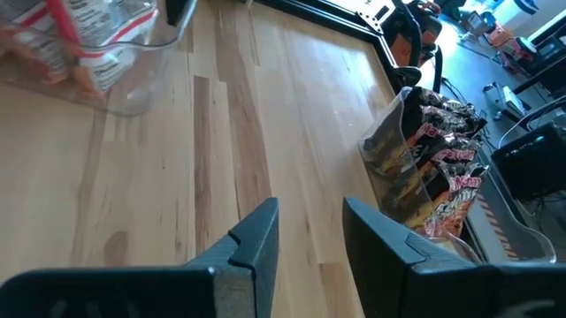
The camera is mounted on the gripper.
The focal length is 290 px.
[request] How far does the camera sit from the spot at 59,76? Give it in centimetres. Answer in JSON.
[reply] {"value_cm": 27}
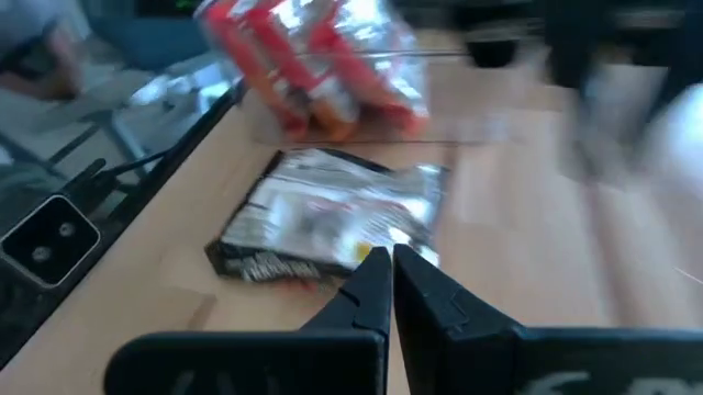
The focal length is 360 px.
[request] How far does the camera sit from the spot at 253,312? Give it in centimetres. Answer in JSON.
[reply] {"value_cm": 21}
